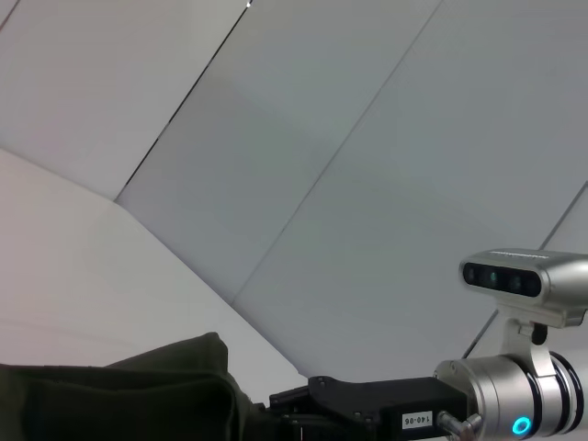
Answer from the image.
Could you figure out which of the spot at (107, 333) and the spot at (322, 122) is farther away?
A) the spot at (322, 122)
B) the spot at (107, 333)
A

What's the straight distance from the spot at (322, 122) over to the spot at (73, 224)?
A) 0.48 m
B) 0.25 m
A

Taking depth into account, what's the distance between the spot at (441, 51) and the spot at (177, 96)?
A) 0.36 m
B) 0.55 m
B

